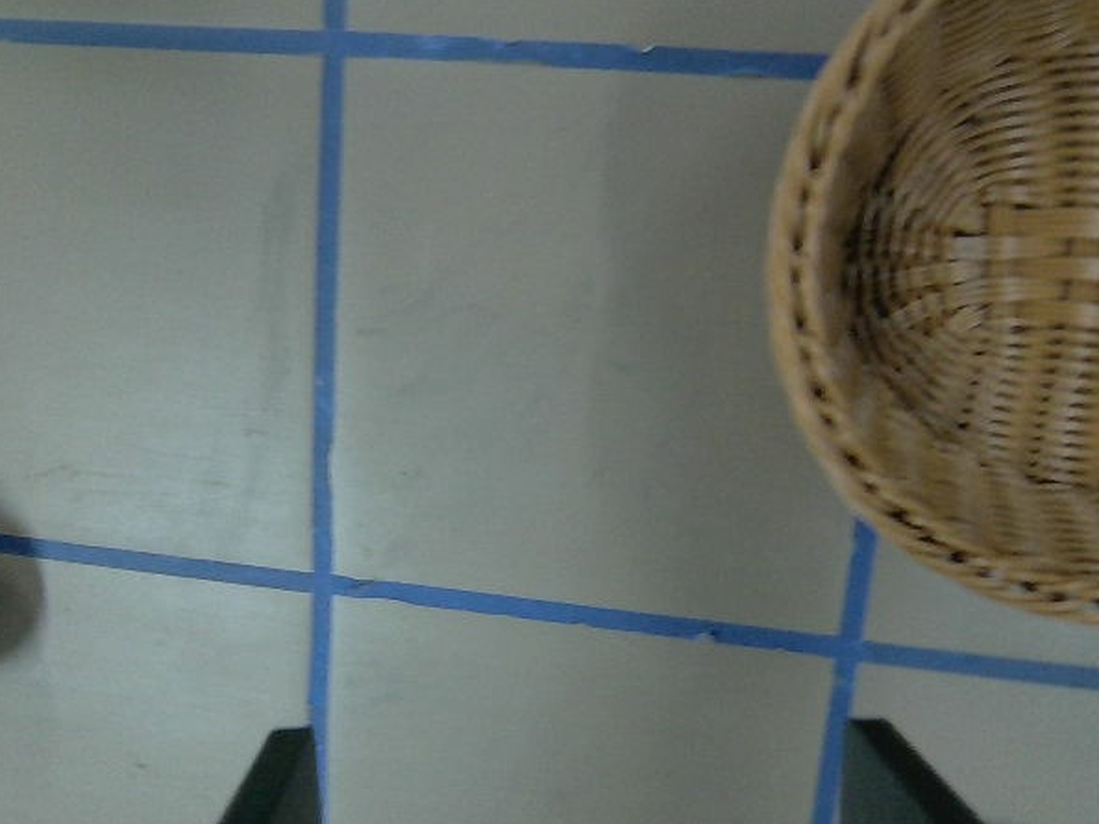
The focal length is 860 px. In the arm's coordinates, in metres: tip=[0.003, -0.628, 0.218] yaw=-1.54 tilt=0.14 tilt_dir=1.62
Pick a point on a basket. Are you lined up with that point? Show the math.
Basket: at (933, 262)
Spot straight below the gripper: (608, 507)
Gap right in the image ≈ 0.125 m
Gap up in the image ≈ 0.100 m
Image right, in the arm's axes = (cos(yaw), sin(yaw)) = (cos(-1.54), sin(-1.54)) = (0.031, -1.000)
Image up, in the arm's axes = (-sin(yaw), cos(yaw)) = (1.000, 0.031)
Move = gap right · image right + gap up · image up = 0.125 · (0.031, -1.000) + 0.100 · (1.000, 0.031) = (0.104, -0.122) m
Goal = tip + move = (0.003, -0.628) + (0.104, -0.122) = (0.107, -0.750) m
Distance to move = √(0.104² + (-0.122)²) = 0.160 m
Lined up (within 0.02 m)? 0.160 ≥ 0.02, so no
